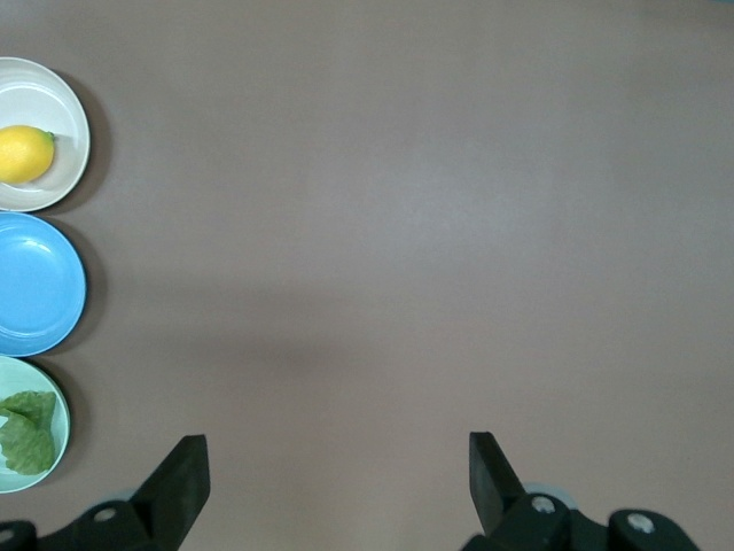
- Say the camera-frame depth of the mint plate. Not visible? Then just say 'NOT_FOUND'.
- 61.0cm
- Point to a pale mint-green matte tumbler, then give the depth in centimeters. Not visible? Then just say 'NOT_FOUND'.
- NOT_FOUND
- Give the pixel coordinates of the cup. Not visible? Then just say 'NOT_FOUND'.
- NOT_FOUND
